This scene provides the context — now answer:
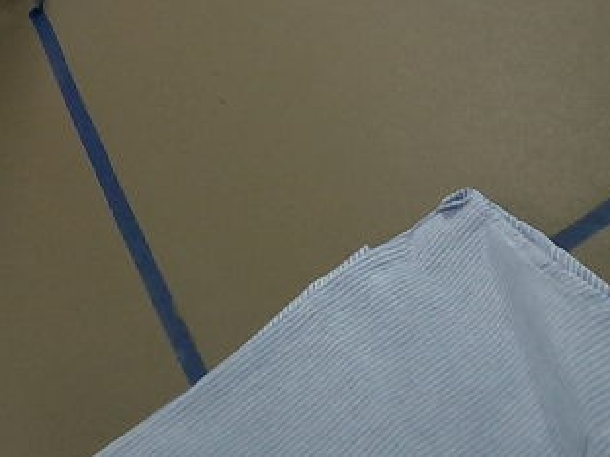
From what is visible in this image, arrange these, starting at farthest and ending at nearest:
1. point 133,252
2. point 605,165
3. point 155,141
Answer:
point 155,141 > point 133,252 > point 605,165

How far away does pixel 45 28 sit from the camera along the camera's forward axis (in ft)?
1.92

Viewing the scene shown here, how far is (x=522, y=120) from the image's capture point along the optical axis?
41.1cm

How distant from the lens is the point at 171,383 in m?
0.42

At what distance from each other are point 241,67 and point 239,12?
4.2 centimetres

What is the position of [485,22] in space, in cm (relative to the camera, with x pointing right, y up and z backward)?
(9.1, 10.4, -44.9)

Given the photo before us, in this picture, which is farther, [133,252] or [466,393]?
[133,252]

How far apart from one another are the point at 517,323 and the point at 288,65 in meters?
0.21

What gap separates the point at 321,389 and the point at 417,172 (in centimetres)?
11.3

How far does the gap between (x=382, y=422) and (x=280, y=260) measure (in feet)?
0.34

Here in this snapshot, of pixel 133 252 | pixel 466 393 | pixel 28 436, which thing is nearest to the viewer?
pixel 466 393

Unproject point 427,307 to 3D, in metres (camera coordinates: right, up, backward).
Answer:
(0.051, -0.033, -0.373)

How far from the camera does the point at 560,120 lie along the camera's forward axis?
1.320 ft

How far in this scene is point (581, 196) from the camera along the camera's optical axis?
380 mm

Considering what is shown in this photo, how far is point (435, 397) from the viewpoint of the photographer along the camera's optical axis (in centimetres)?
35.0

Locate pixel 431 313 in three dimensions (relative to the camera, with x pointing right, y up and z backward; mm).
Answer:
(52, -35, -370)

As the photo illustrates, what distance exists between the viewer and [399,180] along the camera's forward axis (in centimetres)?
42.2

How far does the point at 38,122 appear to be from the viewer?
54.4 centimetres

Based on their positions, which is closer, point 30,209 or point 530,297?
point 530,297

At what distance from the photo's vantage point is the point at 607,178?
0.38 metres

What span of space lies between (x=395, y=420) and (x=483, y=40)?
7.85 inches

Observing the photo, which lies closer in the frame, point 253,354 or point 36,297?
point 253,354

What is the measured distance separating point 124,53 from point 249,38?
8.2 centimetres
